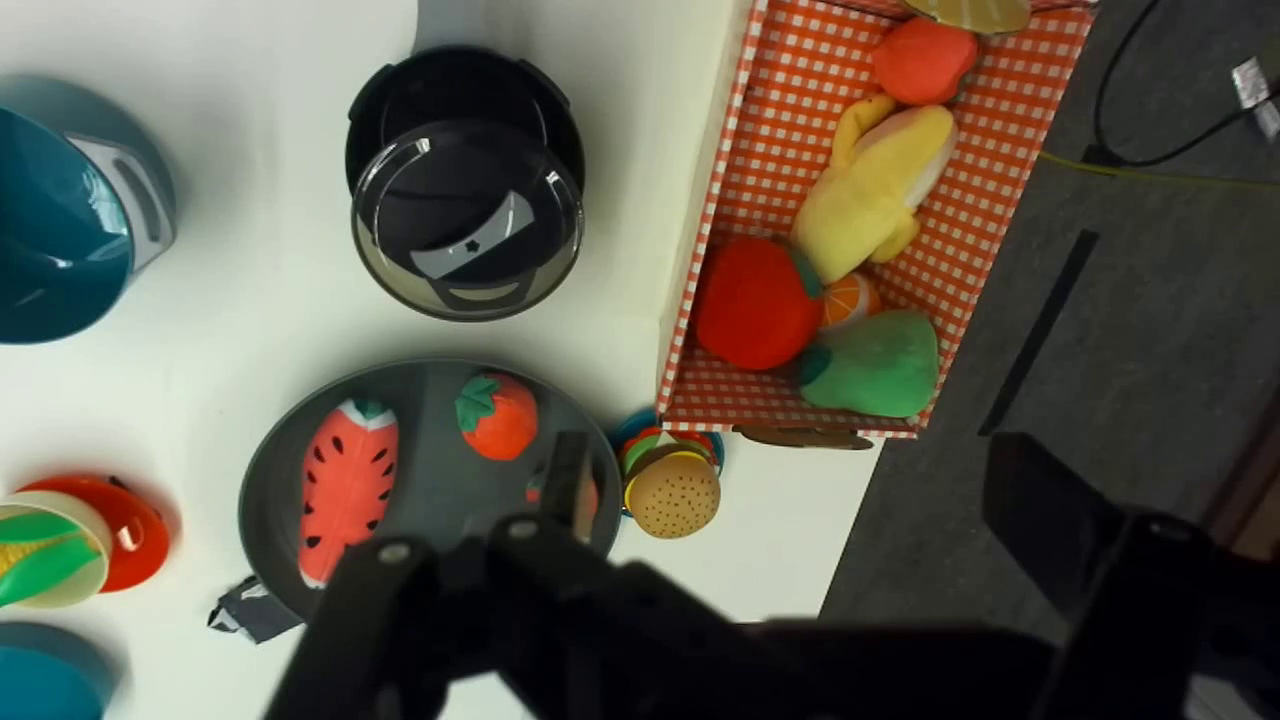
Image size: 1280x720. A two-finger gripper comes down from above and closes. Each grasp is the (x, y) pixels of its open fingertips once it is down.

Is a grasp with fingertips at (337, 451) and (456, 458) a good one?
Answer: No

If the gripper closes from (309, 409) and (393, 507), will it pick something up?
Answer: Yes

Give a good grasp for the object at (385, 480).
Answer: [[289, 476], [411, 482]]

